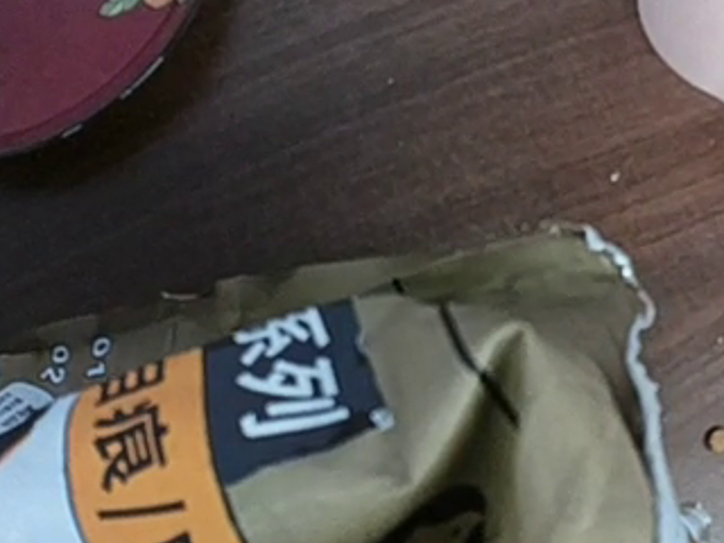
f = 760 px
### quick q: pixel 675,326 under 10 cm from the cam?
no

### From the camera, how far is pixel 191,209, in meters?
0.273 m

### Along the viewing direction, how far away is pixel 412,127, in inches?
10.7 in

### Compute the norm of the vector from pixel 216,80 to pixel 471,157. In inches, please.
4.0 in

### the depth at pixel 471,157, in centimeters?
26.9 cm

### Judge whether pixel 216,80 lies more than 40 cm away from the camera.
no

